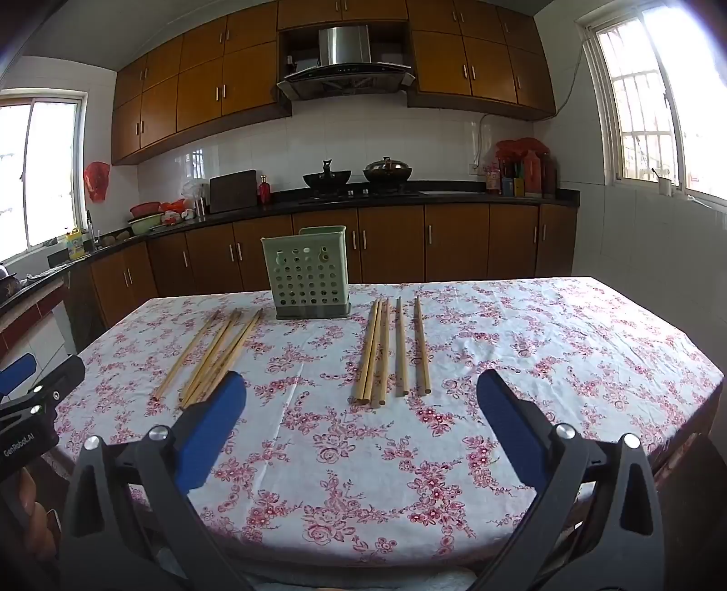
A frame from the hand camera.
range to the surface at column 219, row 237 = 155.7cm
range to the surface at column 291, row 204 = 163.5cm
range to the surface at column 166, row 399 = 27.0cm
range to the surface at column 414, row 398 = 27.8cm
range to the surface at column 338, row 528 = 14.9cm
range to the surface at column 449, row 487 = 17.5cm
